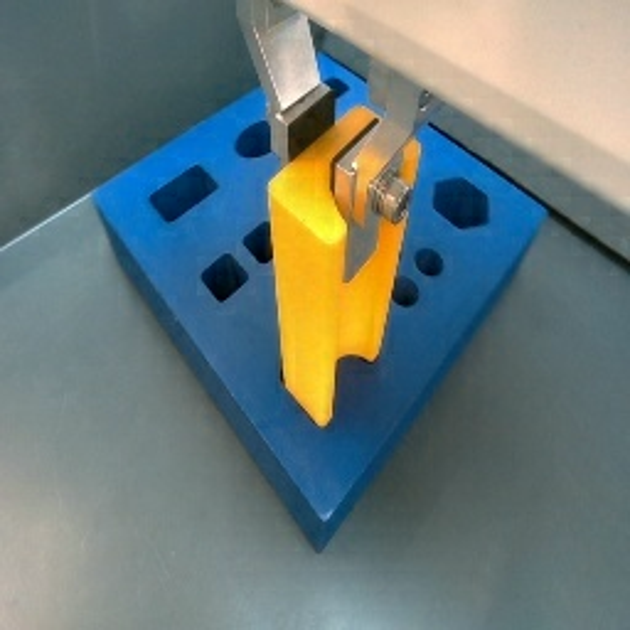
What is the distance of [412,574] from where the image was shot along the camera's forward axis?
0.207 metres

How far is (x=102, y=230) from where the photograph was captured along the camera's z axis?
1.049 ft

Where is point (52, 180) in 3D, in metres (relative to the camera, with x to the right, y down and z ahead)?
(-0.213, -0.084, 0.317)

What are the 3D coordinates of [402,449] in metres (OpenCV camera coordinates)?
(0.059, 0.063, 0.240)

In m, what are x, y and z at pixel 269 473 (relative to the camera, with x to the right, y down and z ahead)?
(-0.022, 0.067, 0.215)

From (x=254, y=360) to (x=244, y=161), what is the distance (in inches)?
5.13

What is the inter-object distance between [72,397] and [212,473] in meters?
0.104

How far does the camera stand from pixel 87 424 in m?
0.241

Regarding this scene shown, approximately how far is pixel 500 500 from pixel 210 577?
17.0cm

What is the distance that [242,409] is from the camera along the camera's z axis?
0.195m

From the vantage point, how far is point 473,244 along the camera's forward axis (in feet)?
0.827

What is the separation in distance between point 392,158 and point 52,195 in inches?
12.76

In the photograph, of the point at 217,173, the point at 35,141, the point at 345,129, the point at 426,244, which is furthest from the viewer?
the point at 35,141

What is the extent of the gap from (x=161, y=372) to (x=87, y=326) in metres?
0.066

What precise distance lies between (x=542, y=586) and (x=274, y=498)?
151 millimetres

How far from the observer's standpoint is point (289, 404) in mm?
197

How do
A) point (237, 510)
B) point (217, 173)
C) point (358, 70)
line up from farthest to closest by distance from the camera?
point (358, 70), point (217, 173), point (237, 510)

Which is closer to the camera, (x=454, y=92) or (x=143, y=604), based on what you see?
(x=454, y=92)

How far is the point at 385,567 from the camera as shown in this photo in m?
0.209

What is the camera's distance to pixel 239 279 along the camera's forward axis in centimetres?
24.9

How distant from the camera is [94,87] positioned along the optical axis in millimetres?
313

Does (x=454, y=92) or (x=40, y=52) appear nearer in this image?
(x=454, y=92)

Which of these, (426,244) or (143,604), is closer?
(143,604)
